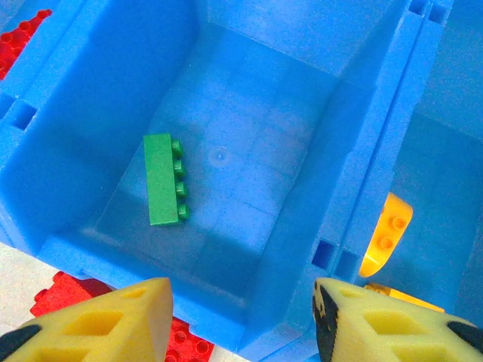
Without moving the gripper, would the green lego at (163,151) need to be moved left to get in line with it?
No.
what sideways direction should the yellow lego at (396,214) move in to be centred in the image horizontally?
left
In the image, to move the green lego at (163,151) to the yellow lego at (396,214), is the direction down or up?
down
